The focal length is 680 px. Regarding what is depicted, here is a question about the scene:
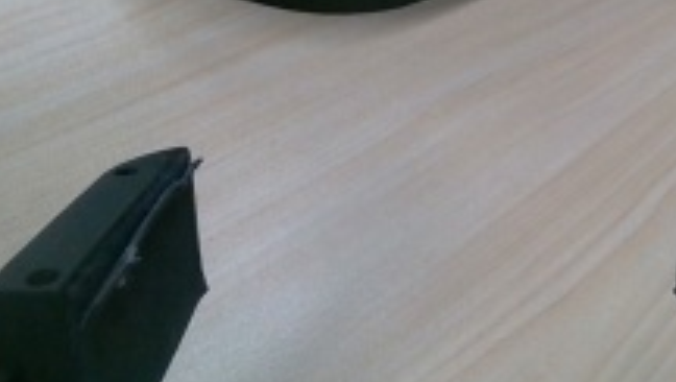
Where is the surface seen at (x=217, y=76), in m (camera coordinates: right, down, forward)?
(-0.034, -0.033, 0.194)

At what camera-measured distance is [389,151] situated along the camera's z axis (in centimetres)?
19.4

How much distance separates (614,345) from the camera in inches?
6.97

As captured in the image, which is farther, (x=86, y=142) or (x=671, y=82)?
(x=671, y=82)

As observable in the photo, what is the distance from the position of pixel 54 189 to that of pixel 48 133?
0.016 metres

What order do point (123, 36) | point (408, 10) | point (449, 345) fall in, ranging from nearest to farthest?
point (449, 345) → point (123, 36) → point (408, 10)

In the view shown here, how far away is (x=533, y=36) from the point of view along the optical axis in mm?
235

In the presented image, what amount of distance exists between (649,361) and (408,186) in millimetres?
78

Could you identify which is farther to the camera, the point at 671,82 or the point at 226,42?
the point at 671,82

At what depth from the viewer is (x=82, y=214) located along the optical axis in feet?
0.261

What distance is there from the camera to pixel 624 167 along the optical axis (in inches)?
8.32

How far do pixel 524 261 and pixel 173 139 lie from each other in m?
0.099

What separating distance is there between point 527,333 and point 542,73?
0.095m

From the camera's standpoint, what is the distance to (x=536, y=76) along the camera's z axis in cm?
22.4

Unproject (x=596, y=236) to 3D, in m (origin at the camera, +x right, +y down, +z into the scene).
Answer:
(0.075, 0.013, 0.194)

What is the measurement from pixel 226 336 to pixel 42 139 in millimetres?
68

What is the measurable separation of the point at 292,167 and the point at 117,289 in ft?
0.364

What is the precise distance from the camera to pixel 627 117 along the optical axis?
0.734 ft

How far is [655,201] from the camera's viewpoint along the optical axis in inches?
8.12

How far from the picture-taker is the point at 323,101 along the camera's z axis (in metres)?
0.198

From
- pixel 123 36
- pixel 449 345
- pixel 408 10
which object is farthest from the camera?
pixel 408 10

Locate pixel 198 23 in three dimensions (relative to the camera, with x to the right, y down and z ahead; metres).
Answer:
(-0.041, -0.050, 0.203)

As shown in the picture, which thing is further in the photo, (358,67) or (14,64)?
(358,67)
